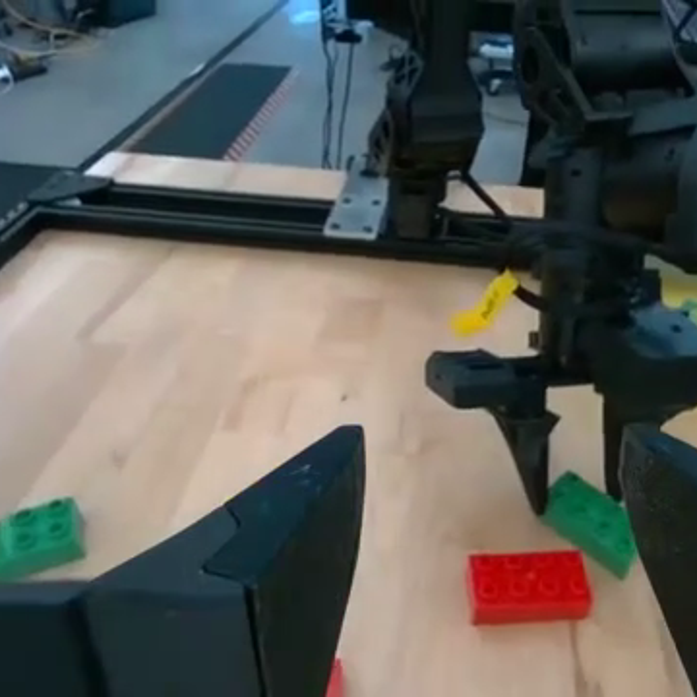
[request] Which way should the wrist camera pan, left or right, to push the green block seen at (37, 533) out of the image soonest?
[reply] right
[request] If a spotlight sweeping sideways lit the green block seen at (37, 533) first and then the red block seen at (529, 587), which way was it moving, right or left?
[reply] right
